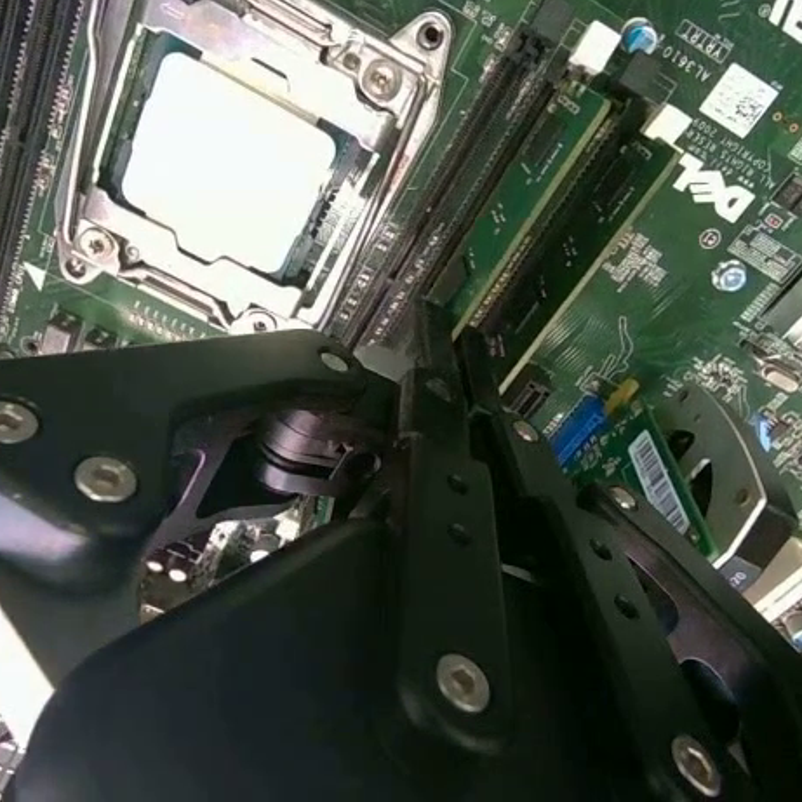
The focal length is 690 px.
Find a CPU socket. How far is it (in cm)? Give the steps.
Location: (254, 133)
Opposite edges: (82, 115), (402, 183)
Size in the image = √((402 - 82)² + (183 - 115)²) = 327 px
Physical size ≈ 7.7 cm
Distance from the camera = focal length · physical size / size in the image = 690 · 7.7 / 327 = 16.2 cm
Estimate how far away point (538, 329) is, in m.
0.152
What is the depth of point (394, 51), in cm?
14.9
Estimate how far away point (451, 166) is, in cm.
16.2
